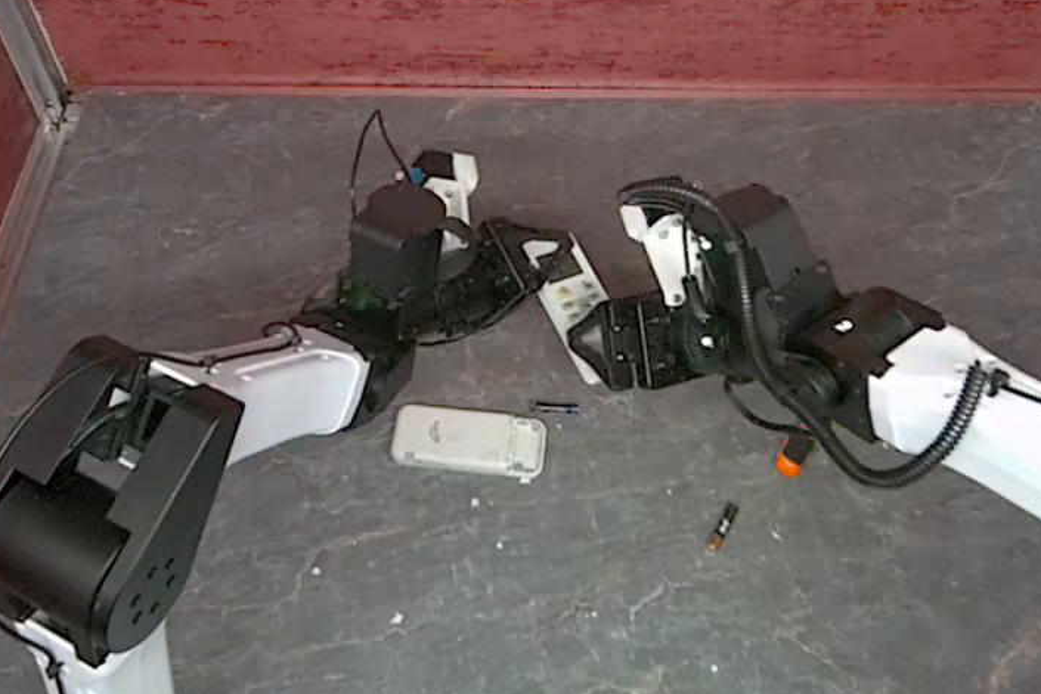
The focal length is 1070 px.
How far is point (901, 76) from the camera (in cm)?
126.2
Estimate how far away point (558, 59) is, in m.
1.240
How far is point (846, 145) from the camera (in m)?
1.203
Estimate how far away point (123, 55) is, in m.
1.245
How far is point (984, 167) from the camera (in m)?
1.182
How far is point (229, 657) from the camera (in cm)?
84.2
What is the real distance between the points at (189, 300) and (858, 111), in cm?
77.0
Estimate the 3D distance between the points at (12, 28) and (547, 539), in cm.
80.9
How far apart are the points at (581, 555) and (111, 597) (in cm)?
49.5
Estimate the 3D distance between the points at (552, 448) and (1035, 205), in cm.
60.1
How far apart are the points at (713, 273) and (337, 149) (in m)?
0.606
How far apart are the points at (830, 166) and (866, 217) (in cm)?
7.9
